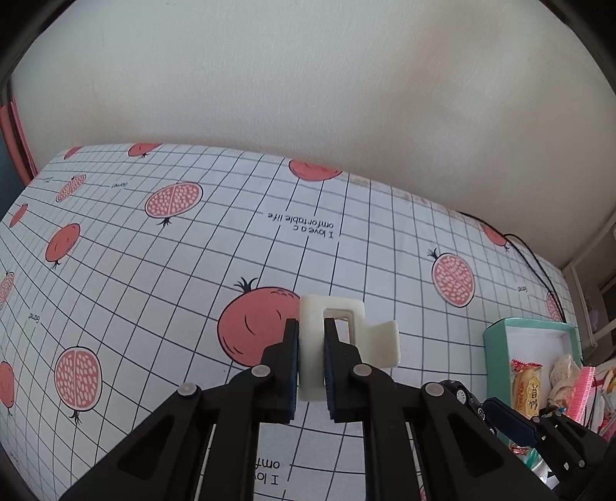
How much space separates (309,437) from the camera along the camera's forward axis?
128mm

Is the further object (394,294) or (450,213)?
(450,213)

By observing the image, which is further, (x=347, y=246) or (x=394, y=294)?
(x=347, y=246)

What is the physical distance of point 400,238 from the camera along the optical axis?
0.786ft

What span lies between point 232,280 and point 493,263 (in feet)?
1.040

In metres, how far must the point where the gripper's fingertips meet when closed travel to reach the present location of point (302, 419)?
0.070

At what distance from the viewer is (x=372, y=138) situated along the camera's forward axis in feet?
1.009

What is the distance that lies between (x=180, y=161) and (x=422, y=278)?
1.106 feet

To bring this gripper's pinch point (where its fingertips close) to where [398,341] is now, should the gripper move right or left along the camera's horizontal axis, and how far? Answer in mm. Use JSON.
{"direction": "right", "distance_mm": 47}

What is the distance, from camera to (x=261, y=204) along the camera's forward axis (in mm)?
240

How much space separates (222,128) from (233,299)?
316mm

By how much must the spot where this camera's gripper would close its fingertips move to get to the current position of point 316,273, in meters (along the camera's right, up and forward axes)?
(0.008, 0.027, 0.071)

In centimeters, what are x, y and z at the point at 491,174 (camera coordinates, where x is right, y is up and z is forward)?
(30.5, 14.9, 28.1)

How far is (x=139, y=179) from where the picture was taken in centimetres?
24.7

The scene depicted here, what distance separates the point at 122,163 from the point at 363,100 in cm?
38.1

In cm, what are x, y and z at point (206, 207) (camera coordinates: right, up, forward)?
(-10.7, 6.0, 22.9)

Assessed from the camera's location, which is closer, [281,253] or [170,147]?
[281,253]

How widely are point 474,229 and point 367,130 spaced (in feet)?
0.692

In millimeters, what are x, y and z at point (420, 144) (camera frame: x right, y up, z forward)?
(170, 181, 292)

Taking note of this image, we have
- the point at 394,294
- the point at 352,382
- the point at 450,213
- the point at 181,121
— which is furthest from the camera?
the point at 181,121

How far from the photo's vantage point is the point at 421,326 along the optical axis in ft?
0.607

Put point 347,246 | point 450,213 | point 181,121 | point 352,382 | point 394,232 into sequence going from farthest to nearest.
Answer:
point 181,121
point 450,213
point 394,232
point 347,246
point 352,382

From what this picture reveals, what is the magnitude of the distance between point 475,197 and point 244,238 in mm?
381

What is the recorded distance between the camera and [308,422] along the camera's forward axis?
13.4 cm

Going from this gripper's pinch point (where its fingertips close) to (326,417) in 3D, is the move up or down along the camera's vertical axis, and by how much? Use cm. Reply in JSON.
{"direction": "down", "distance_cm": 7.0}

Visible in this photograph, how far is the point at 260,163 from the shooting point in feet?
0.924

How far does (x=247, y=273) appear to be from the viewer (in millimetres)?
193
